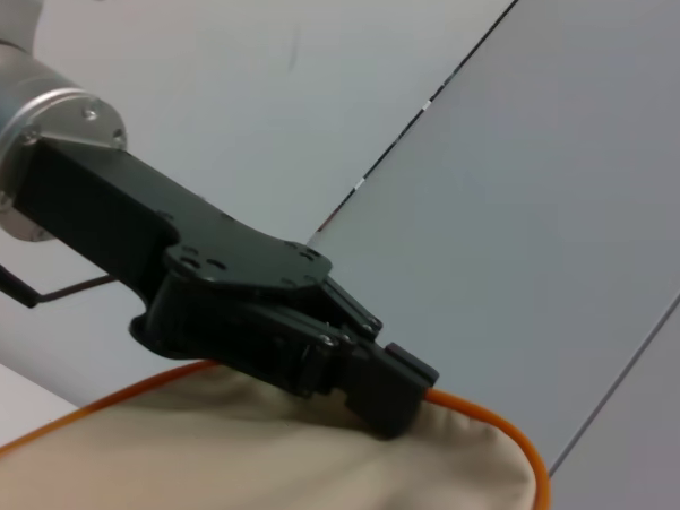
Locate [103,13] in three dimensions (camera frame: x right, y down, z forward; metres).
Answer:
(-0.229, -0.235, 0.675)

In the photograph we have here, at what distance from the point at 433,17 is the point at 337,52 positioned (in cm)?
15.1

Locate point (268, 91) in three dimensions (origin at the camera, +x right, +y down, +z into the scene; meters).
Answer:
(-0.083, -0.190, 0.798)

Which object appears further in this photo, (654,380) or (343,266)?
(343,266)

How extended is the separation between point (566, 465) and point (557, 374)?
0.279ft

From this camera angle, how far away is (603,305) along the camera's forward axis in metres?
0.680

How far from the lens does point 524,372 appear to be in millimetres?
682

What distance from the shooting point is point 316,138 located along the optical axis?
85.4cm

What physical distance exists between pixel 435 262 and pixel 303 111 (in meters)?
0.244

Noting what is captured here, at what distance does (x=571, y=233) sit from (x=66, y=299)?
548 mm

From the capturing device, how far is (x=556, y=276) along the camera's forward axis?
70.4 cm

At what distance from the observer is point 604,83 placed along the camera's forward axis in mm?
802

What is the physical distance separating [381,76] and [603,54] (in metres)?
0.266

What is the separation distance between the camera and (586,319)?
68.1 cm

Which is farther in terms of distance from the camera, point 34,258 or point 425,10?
point 425,10

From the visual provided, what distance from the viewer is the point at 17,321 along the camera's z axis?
0.733m

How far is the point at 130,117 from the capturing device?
2.371 ft

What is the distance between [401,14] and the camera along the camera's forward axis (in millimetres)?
860

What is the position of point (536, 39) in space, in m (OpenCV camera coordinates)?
(0.251, -0.276, 0.880)

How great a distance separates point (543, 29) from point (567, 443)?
523 millimetres
